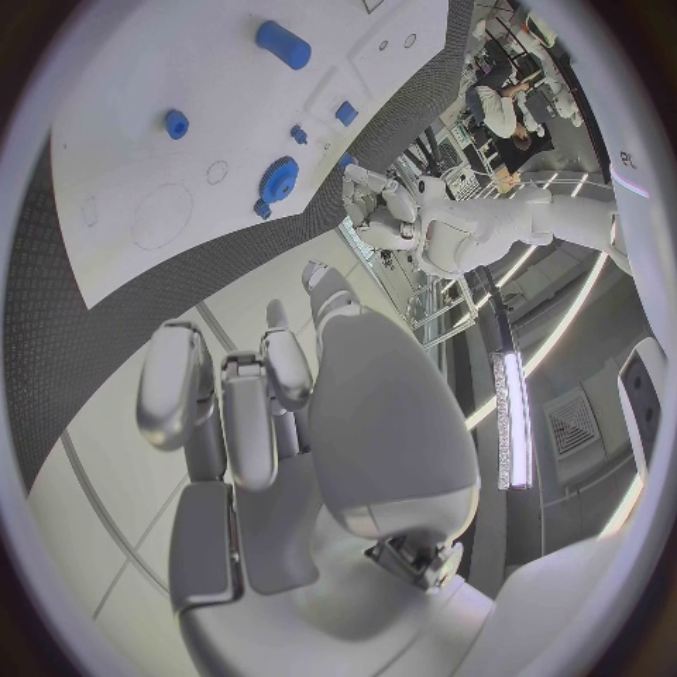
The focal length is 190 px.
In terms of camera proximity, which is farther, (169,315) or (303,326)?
(303,326)

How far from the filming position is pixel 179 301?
25.7 cm

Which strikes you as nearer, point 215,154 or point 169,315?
point 215,154

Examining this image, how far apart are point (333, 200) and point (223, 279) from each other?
1.135ft

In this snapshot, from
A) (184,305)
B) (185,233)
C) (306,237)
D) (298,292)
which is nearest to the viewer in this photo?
(185,233)

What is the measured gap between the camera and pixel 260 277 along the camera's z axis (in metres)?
1.070

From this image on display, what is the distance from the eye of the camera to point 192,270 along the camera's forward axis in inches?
9.23

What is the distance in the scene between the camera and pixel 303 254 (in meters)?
1.226

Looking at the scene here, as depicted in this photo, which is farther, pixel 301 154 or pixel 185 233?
pixel 301 154

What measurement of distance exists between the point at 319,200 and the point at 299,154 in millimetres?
213

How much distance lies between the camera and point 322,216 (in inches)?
21.12

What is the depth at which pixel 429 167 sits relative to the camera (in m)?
0.606

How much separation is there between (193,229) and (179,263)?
0.050m

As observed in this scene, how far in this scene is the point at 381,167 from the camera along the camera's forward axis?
1.662 feet

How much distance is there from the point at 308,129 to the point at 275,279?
99.5 cm

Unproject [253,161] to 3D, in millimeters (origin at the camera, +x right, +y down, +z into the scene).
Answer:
(-90, -162, 170)

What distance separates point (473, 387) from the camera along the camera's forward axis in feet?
6.960

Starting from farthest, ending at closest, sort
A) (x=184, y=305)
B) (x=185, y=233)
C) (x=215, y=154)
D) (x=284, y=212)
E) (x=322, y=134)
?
(x=284, y=212) → (x=184, y=305) → (x=322, y=134) → (x=185, y=233) → (x=215, y=154)

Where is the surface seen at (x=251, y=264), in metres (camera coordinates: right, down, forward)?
(-0.192, -0.143, 0.418)

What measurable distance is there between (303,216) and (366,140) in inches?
8.17

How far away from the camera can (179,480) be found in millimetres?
744

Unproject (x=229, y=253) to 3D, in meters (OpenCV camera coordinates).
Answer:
(-0.183, -0.122, 0.297)

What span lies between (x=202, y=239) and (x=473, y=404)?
279.1 cm
